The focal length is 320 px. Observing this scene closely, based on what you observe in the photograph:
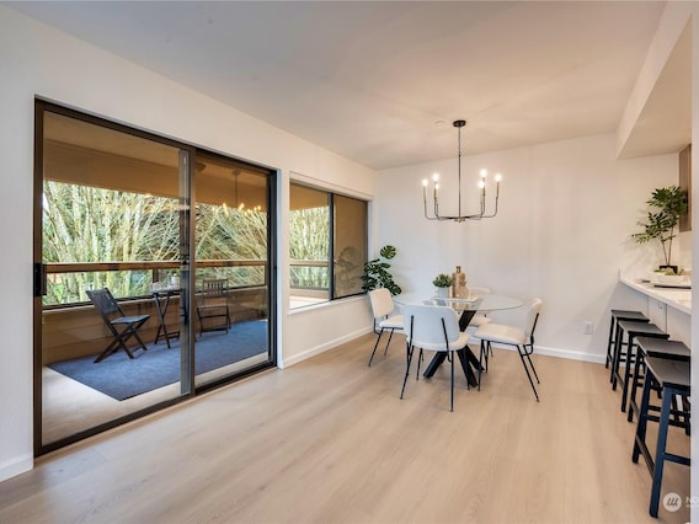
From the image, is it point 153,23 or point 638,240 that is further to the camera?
point 638,240

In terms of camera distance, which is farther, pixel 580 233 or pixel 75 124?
pixel 580 233

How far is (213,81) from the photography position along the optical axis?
8.49 feet

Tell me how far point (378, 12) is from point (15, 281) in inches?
99.8

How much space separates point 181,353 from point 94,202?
1350 mm

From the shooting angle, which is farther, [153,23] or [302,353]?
[302,353]

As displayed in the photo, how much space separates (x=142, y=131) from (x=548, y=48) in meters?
2.89

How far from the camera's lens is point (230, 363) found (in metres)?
3.28

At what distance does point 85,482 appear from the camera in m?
1.82

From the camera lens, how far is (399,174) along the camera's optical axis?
16.4ft

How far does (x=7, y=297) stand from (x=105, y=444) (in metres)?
1.09

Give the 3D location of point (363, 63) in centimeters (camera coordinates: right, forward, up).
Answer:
(11, 229, 141)

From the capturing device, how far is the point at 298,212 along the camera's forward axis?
13.5ft

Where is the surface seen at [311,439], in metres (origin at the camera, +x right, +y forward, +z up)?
(-0.25, 2.20, -1.20)

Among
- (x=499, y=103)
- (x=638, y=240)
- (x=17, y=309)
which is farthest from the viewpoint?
(x=638, y=240)

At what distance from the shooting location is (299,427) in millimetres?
2352

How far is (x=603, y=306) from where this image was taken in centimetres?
359

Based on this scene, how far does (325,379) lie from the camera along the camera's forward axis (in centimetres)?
323

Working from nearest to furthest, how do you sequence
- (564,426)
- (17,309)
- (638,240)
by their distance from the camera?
(17,309)
(564,426)
(638,240)

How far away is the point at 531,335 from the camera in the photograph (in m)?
2.89

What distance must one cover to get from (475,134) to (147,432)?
4064 mm

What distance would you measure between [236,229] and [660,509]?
3.52 m

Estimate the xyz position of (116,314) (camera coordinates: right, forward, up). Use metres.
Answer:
(-1.75, 2.51, -0.39)
